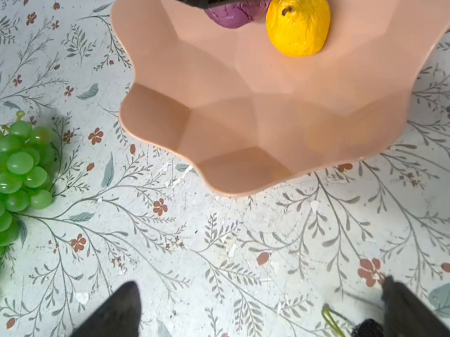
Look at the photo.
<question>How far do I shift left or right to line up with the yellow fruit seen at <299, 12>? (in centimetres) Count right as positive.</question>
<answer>2.9</answer>
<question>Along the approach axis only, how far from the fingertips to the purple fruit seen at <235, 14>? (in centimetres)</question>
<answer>19.0</answer>
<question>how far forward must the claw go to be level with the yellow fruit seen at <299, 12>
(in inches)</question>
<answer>6.9</answer>
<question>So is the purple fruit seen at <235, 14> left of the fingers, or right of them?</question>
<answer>left</answer>
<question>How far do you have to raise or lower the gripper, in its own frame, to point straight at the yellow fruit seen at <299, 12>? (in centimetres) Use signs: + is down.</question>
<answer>-5.6</answer>
